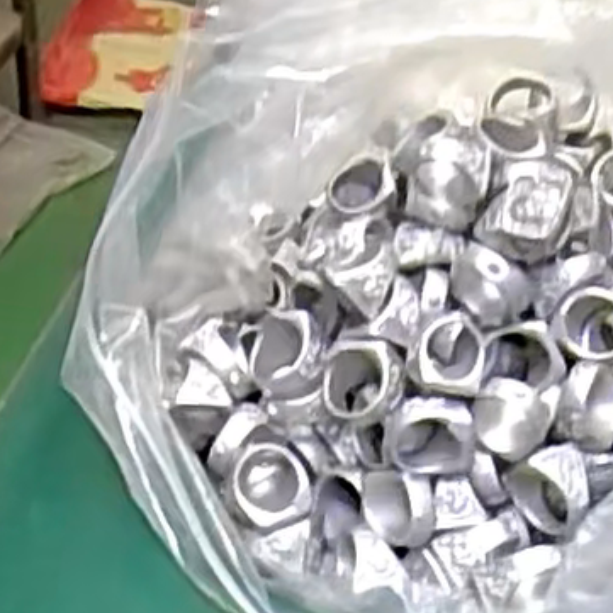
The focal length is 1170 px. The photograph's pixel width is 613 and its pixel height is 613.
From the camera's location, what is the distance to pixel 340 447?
39.8cm

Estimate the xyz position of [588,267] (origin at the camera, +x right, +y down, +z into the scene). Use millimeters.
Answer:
(91, -13, 384)

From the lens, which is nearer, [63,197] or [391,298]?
[391,298]

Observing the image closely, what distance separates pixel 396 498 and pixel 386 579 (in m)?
0.027

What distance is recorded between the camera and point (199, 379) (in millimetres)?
383

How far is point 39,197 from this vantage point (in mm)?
1659

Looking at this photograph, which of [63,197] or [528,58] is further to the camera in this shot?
[63,197]

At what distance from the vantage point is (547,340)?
383 millimetres

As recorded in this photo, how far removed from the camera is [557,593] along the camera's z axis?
33.8 centimetres

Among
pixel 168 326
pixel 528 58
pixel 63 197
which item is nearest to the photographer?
pixel 168 326

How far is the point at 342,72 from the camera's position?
37.7 cm

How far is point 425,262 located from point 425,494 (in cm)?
7.7

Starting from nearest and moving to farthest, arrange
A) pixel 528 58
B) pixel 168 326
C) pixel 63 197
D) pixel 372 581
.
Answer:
pixel 372 581 → pixel 168 326 → pixel 528 58 → pixel 63 197

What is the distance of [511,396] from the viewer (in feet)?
1.185

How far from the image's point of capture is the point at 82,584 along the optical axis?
37.6 cm

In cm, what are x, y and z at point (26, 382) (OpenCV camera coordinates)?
(-10.0, 2.7, 41.4)

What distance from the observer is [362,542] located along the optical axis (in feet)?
1.207

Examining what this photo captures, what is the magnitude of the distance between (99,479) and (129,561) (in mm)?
31

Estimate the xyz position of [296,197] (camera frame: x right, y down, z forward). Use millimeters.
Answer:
(-4, -38, 407)

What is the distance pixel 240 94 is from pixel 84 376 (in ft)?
0.349

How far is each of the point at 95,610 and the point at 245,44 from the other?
0.618ft

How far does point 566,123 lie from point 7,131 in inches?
55.67
